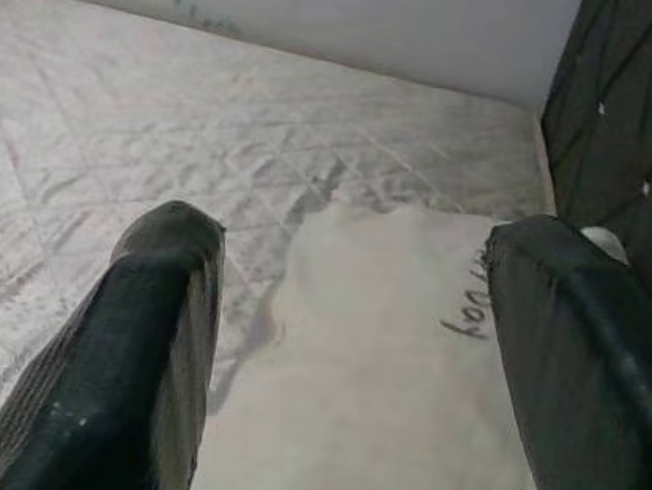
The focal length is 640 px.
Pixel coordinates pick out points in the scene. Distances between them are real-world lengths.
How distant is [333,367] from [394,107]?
875 millimetres

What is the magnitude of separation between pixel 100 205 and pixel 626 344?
77.1 cm

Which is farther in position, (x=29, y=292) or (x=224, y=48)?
(x=224, y=48)

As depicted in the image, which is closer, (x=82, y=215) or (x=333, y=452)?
(x=333, y=452)

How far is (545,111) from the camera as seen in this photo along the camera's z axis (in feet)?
4.071

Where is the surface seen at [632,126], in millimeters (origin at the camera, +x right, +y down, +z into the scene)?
(343, -133, 721)

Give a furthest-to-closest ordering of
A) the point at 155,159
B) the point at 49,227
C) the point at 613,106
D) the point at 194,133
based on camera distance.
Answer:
the point at 194,133
the point at 155,159
the point at 613,106
the point at 49,227

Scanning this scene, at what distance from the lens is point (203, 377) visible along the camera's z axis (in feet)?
0.291

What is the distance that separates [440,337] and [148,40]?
1082 mm

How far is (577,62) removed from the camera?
1.085 metres

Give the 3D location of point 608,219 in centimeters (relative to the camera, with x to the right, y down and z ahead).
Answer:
(31.3, -2.9, 72.0)

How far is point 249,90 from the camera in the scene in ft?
3.768

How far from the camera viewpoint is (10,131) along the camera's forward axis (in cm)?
88.6

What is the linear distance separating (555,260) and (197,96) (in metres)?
1.071

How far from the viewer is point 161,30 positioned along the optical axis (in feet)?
4.412

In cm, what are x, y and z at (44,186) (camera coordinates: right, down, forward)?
(-35.1, -7.3, 78.4)

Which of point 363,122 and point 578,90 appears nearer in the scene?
point 578,90

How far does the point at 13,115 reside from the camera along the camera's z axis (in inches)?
36.50

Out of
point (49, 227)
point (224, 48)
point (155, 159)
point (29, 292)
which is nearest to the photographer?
point (29, 292)

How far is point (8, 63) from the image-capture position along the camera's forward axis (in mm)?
1079

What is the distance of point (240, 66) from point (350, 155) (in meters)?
0.380

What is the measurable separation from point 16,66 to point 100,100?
0.643ft

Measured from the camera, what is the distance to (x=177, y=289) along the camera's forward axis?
0.072m
